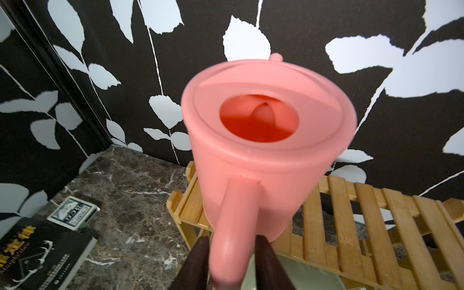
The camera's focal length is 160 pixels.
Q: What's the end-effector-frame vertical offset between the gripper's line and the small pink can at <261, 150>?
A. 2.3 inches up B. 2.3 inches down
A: A
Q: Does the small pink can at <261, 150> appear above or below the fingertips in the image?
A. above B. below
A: A
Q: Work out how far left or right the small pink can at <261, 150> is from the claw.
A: 0.5 inches to the right.
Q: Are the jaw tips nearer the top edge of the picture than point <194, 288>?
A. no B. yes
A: B
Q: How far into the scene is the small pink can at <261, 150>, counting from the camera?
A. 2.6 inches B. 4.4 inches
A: A
